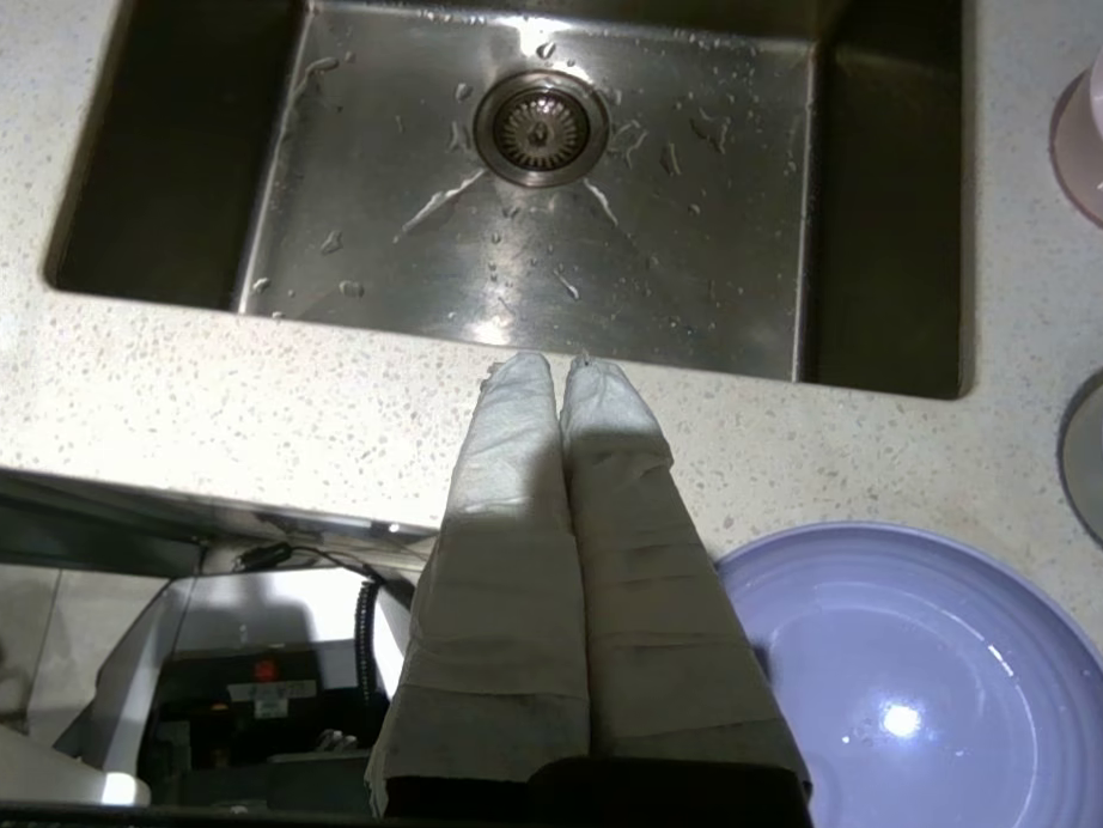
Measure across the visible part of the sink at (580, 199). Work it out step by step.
True span ≈ 52.0 cm
Edge pixels: (67, 199), (961, 199)
Span in pixels = 961 − 67 = 894 px
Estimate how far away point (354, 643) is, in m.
0.957
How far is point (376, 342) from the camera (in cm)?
41.2
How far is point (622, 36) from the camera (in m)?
0.717
